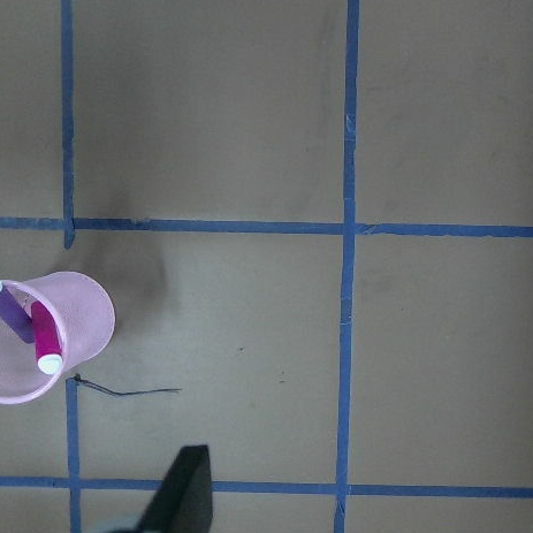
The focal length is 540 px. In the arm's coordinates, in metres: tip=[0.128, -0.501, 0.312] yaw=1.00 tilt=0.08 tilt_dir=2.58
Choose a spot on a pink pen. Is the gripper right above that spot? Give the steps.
Pink pen: at (45, 330)
Where the gripper would land: (346, 317)
Error right in the picture ≈ -0.225 m
Error up in the picture ≈ 0.005 m (as if seen from straight overhead; perspective puts the point's pixel below the landing spot)
Picture right, in the arm's axes = (cos(yaw), sin(yaw)) = (cos(1.00), sin(1.00)) = (0.540, 0.841)
Picture up, in the arm's axes = (-sin(yaw), cos(yaw)) = (-0.841, 0.540)
Move = error right * picture right + error up * picture up = -0.225 * (0.540, 0.841) + 0.005 * (-0.841, 0.540) = (-0.126, -0.187) m
New position = tip + move = (0.128, -0.501) + (-0.126, -0.187) = (0.002, -0.688) m
Length of the move = sqrt((-0.126)^2 + (-0.187)^2) = 0.225 m
Lined up (within 0.02 m)? 0.225 >= 0.02, so no
